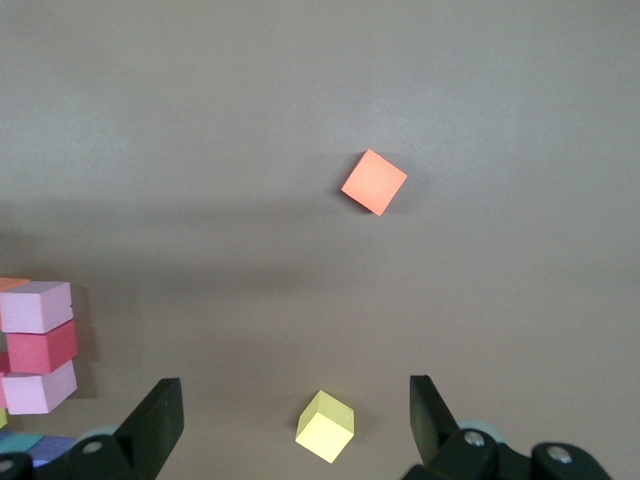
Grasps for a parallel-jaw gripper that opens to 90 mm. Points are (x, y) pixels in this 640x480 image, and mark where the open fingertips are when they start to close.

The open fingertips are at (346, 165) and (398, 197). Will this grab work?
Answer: Yes

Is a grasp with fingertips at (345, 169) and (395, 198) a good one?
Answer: Yes

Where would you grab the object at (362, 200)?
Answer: [[347, 165], [397, 198]]

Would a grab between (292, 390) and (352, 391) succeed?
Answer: No

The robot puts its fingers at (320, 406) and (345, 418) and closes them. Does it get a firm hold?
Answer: No

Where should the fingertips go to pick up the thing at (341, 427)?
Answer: [[295, 420], [355, 425]]

